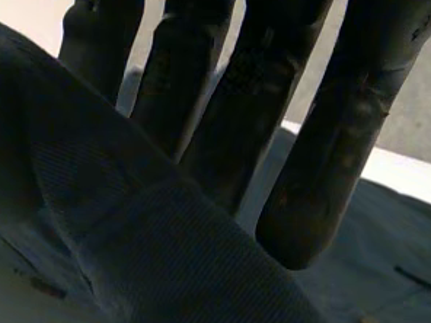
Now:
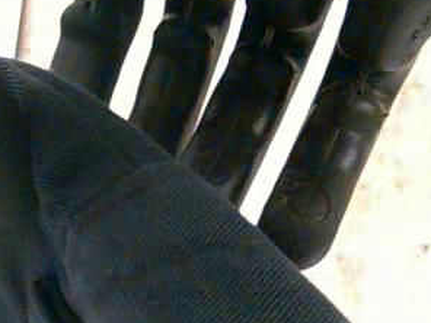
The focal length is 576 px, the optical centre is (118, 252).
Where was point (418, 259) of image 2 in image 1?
out of view
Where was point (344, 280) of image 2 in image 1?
out of view
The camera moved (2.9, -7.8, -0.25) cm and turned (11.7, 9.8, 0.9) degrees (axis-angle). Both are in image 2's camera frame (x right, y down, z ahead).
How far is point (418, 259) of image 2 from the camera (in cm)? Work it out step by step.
In image 1: out of view, so can't triangulate
Depth ≈ 62.8 cm
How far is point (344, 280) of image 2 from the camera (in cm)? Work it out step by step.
In image 1: out of view, so can't triangulate
Depth ≈ 67.6 cm
